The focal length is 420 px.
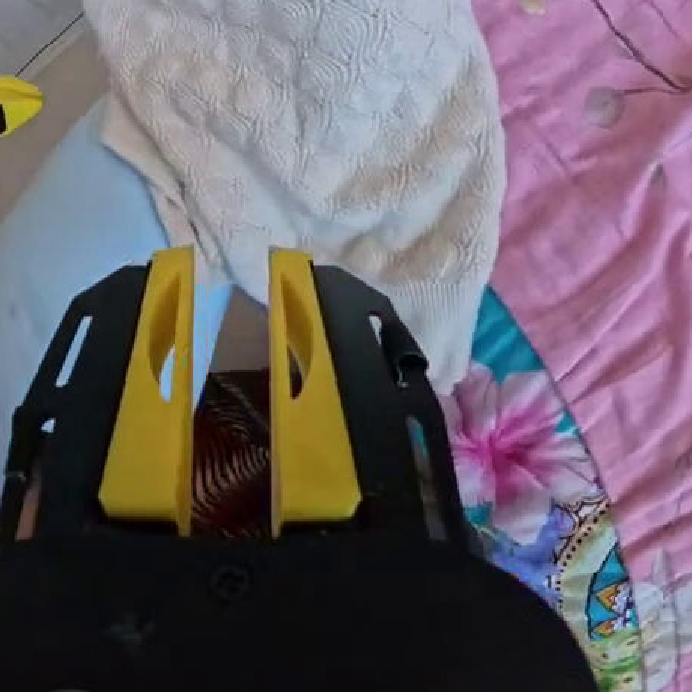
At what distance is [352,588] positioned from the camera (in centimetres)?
5.3

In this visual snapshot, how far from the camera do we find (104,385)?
7.0 centimetres

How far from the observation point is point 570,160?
7.92 inches

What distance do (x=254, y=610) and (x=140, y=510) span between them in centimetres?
2.4

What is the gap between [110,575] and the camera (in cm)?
4.6

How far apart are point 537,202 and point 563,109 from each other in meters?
0.06

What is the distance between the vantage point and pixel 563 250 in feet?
0.68

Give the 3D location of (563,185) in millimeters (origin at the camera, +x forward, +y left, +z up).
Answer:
(203, -119, 76)

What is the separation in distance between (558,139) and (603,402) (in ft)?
0.44

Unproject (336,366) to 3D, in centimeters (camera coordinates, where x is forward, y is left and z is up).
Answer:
(8.5, 0.2, -0.4)

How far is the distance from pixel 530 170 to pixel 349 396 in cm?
18.8

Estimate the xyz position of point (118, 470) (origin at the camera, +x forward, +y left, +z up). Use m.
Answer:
(0.061, 0.035, -0.022)

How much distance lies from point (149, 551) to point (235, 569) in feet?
0.04

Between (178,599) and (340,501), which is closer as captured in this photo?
(178,599)

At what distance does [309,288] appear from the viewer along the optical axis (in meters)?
0.10

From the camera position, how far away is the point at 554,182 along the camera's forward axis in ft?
0.67

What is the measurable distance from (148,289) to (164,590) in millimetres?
65

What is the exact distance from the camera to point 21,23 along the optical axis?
0.63 meters

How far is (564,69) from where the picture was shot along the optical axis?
0.20 meters
